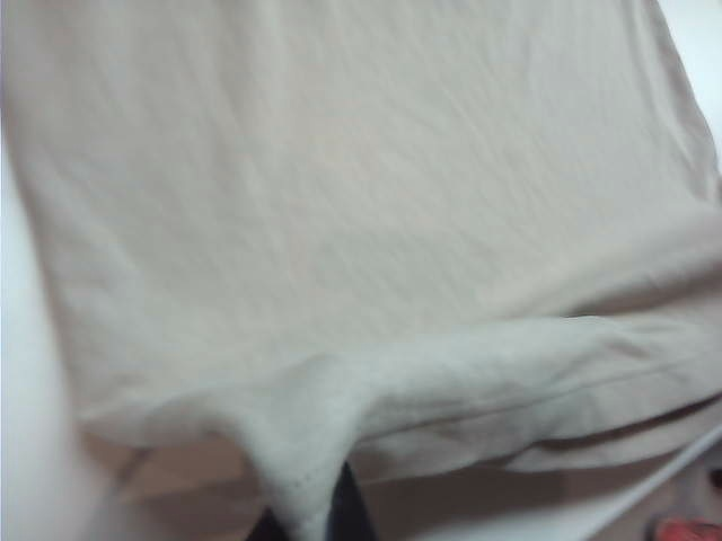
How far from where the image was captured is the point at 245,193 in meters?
0.209

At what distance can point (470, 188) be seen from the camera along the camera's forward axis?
273 millimetres

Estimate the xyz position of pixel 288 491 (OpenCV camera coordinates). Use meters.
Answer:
(-0.013, 0.036, 0.084)

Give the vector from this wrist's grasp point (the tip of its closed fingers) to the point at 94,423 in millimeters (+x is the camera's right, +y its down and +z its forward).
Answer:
(-78, 10, 68)

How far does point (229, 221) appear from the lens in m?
0.203

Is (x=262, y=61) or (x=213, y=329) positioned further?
(x=262, y=61)

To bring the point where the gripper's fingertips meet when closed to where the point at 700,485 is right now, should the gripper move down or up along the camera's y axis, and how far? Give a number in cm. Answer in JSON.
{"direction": "down", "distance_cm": 56.1}

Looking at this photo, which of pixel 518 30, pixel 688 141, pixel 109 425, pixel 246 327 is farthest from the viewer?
pixel 688 141

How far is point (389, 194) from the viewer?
0.805ft

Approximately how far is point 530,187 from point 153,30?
0.207m

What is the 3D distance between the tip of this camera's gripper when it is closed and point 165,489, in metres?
0.099

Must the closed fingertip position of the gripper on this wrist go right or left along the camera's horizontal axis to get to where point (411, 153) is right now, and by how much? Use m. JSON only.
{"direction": "right", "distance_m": 0.030}

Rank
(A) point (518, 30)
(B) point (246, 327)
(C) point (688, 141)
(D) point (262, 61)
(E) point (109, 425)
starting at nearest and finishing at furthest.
(E) point (109, 425) < (B) point (246, 327) < (D) point (262, 61) < (A) point (518, 30) < (C) point (688, 141)

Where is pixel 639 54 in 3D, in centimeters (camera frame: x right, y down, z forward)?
(21.8, -17.7, 41.8)

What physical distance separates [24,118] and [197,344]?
9.7 cm

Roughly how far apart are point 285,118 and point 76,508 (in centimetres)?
16.5

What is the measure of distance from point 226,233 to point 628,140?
1.003 ft

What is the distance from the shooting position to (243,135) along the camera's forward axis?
0.215 meters

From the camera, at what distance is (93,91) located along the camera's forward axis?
0.189m

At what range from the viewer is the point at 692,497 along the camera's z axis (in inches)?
55.11

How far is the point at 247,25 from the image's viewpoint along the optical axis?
228mm

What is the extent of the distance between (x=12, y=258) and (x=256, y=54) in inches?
5.04

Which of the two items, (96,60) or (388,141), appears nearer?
(96,60)

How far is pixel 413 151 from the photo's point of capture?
261 mm

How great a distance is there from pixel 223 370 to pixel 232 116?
10.6 cm

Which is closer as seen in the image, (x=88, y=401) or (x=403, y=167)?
(x=88, y=401)

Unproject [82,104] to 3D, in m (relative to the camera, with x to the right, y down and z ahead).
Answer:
(-0.104, -0.061, 0.186)
